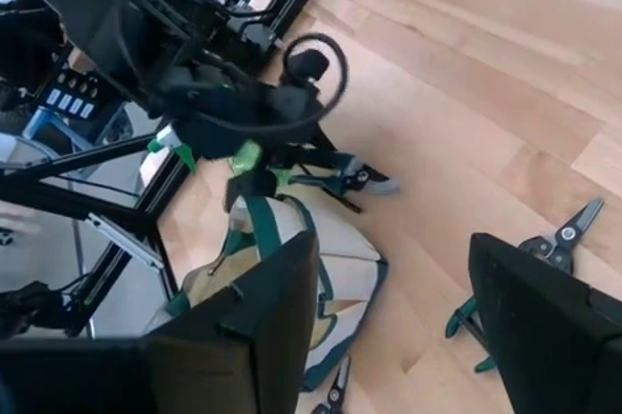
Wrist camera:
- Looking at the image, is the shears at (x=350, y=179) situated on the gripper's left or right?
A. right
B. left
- B. left
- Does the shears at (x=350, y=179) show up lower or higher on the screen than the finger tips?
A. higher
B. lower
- A. higher
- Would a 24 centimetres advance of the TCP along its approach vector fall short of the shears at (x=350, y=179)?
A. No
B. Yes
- B. Yes
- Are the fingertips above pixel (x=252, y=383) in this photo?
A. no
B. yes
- B. yes
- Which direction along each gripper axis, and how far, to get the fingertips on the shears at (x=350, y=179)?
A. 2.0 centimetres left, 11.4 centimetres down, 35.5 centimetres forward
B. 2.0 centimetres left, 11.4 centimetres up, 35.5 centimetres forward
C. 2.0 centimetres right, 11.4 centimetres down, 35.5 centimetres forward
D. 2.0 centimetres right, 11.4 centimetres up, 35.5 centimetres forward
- A. 2.0 centimetres left, 11.4 centimetres down, 35.5 centimetres forward
